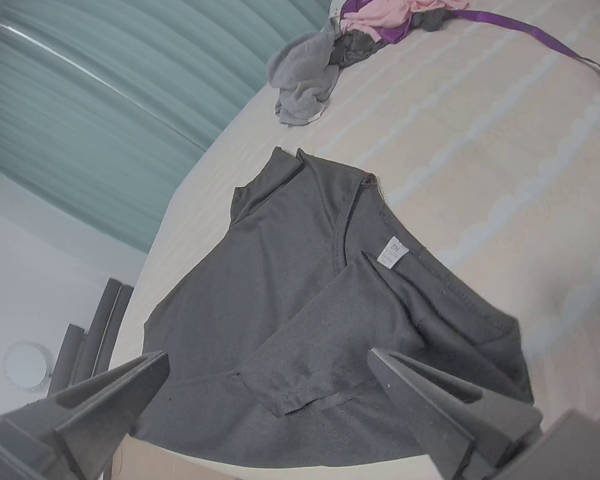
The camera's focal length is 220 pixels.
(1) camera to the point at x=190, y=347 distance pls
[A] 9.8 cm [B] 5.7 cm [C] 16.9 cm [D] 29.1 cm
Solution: [D]
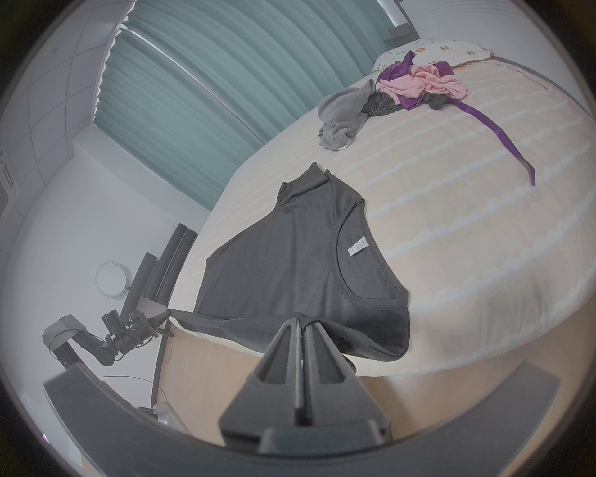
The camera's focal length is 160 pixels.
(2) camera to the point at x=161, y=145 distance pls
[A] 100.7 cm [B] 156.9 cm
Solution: [B]
